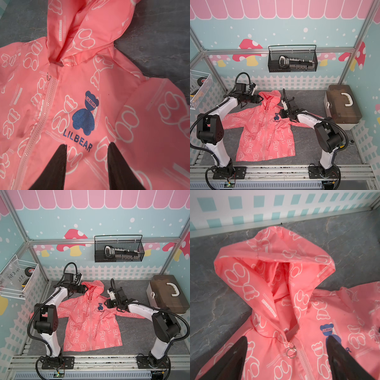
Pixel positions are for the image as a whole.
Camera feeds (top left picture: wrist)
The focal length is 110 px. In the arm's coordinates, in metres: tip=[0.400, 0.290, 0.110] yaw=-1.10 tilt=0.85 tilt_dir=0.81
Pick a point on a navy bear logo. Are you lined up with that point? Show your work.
Navy bear logo: at (84, 115)
Spot straight below the gripper: (104, 144)
Offset right in the image ≈ -0.036 m
Offset up in the image ≈ 0.042 m
Image right, in the arm's axes = (cos(yaw), sin(yaw)) = (cos(-1.10), sin(-1.10)) = (0.454, -0.891)
Image up, in the arm's axes = (-sin(yaw), cos(yaw)) = (0.891, 0.454)
Move = offset right × image right + offset up × image up = -0.036 × (0.454, -0.891) + 0.042 × (0.891, 0.454) = (0.021, 0.051) m
Target = tip + move = (0.400, 0.290) + (0.021, 0.051) = (0.421, 0.341) m
Distance to move = √(0.021² + 0.051²) = 0.055 m
Lined up (within 0.02 m)? 0.055 ≥ 0.02, so no
